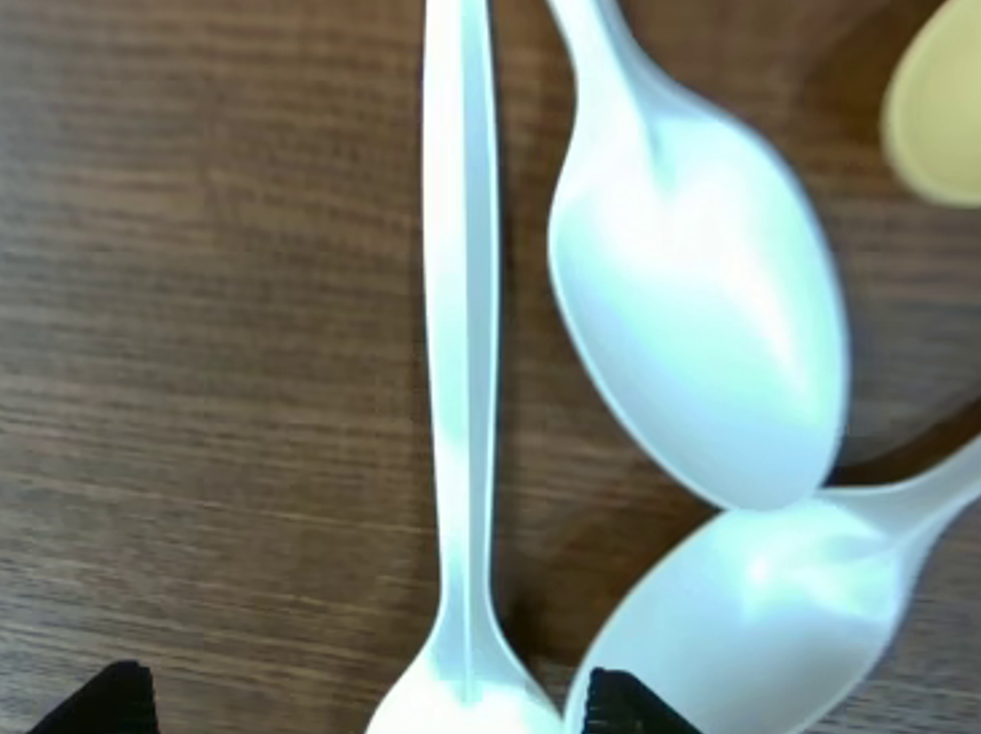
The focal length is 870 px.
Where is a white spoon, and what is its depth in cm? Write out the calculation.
Position in the image: (687, 253)
Opposite edges: (551, 239), (782, 162)
Size in pixels = √((782 − 551)² + (239 − 162)²) = 243 px
Real size ≈ 3.4 cm
Distance from the camera = focal length × real size / size in pixels = 870 × 3.4 / 243 = 12.2 cm
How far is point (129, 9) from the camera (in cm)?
13.5
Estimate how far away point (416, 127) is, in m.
0.14
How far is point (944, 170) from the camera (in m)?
0.12
